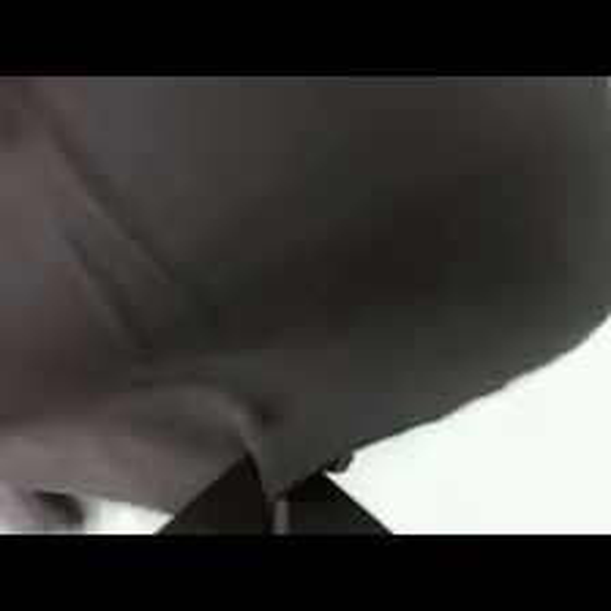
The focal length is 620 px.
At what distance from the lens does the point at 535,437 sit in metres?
0.291

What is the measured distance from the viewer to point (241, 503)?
5.78 inches

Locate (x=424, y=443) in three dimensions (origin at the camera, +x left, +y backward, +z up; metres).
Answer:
(-0.084, -0.329, -0.055)

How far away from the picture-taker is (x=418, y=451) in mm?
332

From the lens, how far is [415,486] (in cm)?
33.6

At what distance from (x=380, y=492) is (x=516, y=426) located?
0.089 meters

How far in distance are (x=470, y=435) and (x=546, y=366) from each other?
0.171 ft

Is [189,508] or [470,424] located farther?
[470,424]

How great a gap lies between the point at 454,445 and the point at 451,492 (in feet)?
0.083

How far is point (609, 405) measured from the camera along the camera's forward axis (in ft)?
0.882

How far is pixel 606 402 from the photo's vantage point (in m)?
0.269

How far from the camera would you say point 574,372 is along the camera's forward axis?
0.905 ft

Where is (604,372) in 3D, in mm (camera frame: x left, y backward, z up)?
(-145, -268, -14)

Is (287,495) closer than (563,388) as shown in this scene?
Yes

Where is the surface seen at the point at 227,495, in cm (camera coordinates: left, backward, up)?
(0.9, -15.0, -3.8)

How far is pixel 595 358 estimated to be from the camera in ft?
0.884

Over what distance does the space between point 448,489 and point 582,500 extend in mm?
63

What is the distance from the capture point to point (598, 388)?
27.0cm

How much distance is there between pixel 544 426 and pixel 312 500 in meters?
0.183

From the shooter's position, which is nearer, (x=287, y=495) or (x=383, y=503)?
(x=287, y=495)
